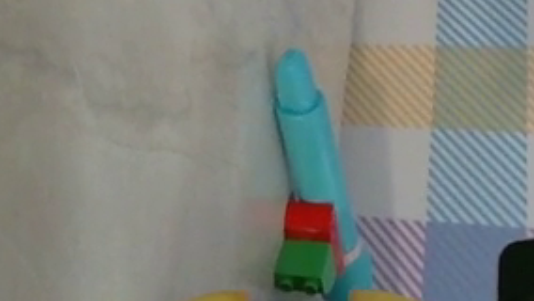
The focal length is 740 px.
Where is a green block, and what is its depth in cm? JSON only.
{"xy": [307, 260], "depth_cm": 48.0}
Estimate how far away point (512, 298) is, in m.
0.192
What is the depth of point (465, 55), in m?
0.729
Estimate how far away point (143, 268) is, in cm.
30.1
